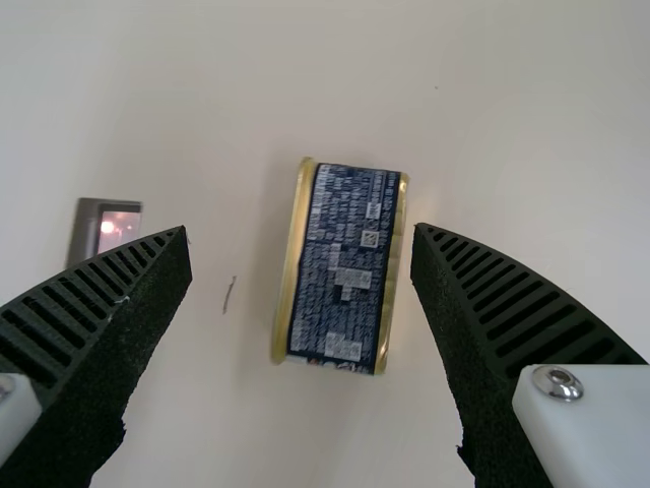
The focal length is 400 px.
viewer distance to pixel x=495, y=328 - 8.7 centimeters.
viewer distance to pixel x=428, y=134 - 24.7 centimeters.
viewer distance to pixel x=157, y=48 - 29.6 centimeters.
viewer distance to pixel x=209, y=234 - 26.2 centimeters.
viewer distance to pixel x=488, y=430 - 7.8 centimeters.
